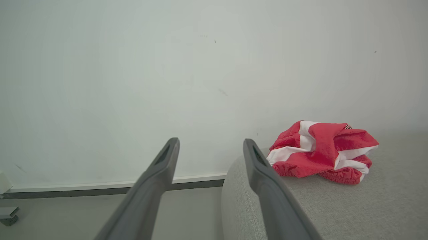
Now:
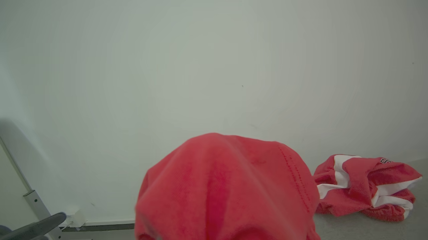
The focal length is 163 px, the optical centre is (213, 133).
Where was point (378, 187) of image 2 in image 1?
[339, 152]
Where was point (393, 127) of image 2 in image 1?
[346, 109]
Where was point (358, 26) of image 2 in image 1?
[339, 0]
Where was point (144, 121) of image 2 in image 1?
[88, 66]
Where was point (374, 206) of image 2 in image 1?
[335, 168]
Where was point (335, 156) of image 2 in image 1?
[301, 122]
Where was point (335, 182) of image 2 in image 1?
[299, 145]
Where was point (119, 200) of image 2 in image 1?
[55, 164]
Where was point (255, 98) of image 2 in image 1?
[227, 58]
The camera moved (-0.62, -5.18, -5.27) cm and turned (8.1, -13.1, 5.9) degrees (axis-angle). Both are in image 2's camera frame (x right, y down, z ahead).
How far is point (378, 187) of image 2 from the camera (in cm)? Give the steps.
Match in image 1: (339, 152)
Lens distortion: too large to triangulate
Estimated depth ≈ 27.4 cm
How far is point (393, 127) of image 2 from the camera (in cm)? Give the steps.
Match in image 1: (346, 109)
Lens distortion: too large to triangulate
Estimated depth ≈ 54.8 cm
